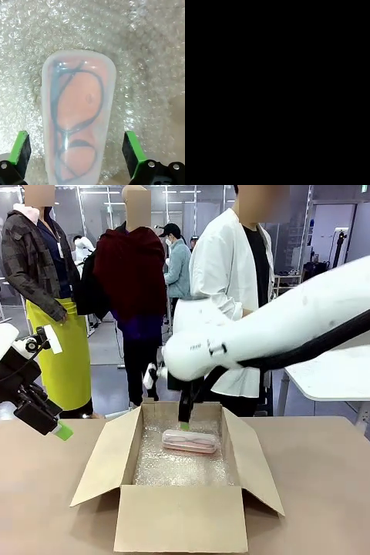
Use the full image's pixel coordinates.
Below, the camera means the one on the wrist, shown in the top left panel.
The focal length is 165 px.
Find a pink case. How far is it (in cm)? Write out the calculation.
Location: (76, 116)
Opposite edges: (42, 119), (108, 123)
Apparent size = √((108 − 42)² + (123 − 119)²) = 66 px
Real size ≈ 6.1 cm
Distance from the camera = focal length × real size / apparent size = 165 × 6.1 / 66 = 15.2 cm
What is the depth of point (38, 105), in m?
0.155
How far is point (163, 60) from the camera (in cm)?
11.7
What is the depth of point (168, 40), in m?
0.106
